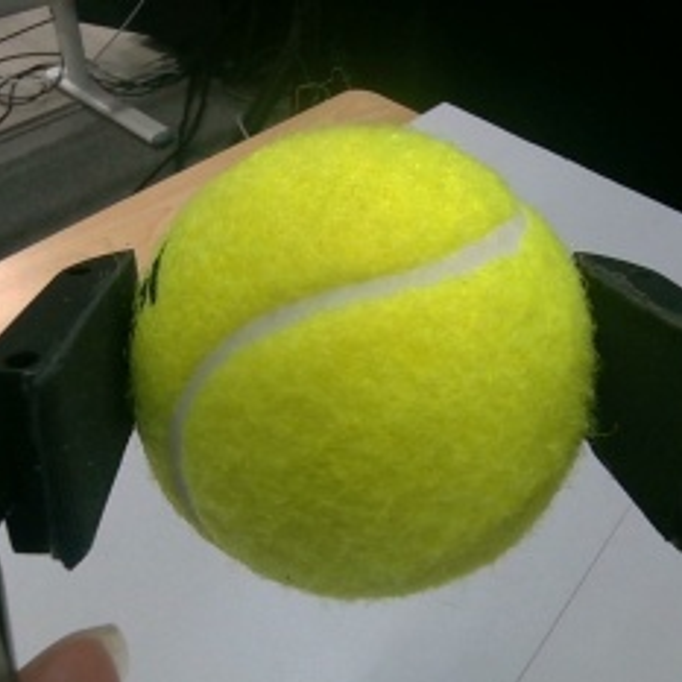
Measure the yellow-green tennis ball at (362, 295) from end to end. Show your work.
Physical size ≈ 6.6 cm
Opposite edges: (362, 127), (362, 595)
Apparent size = 595 - 127 = 468 px
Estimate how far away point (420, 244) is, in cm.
8.0
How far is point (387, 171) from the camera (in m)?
0.085
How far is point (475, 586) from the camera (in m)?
0.282
